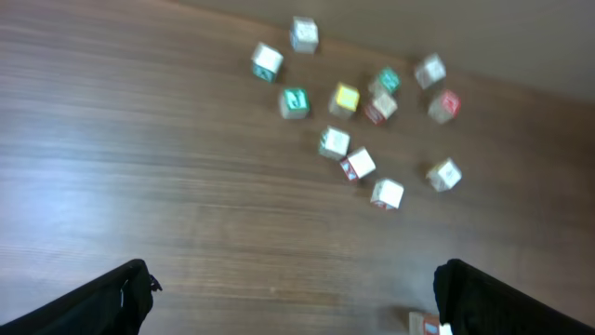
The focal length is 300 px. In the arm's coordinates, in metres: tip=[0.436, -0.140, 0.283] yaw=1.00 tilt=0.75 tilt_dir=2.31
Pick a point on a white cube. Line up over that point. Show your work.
White cube: pixel (387, 194)
Spot straight below the gripper: (239, 256)
Gap right in the picture ~ 0.190 m
Gap up in the picture ~ 0.082 m
Picture right, in the arm's axes = (cos(yaw), sin(yaw)) = (cos(1.00), sin(1.00)) = (0.540, 0.841)
Picture up, in the arm's axes = (-sin(yaw), cos(yaw)) = (-0.841, 0.540)
Move = gap right * picture right + gap up * picture up = 0.190 * (0.540, 0.841) + 0.082 * (-0.841, 0.540) = (0.034, 0.204) m
Goal = tip + move = (0.436, -0.140) + (0.034, 0.204) = (0.470, 0.064) m
Length of the move = sqrt(0.034**2 + 0.204**2) = 0.207 m
Lined up before the move (within 0.02 m)? 0.207 >= 0.02, so no
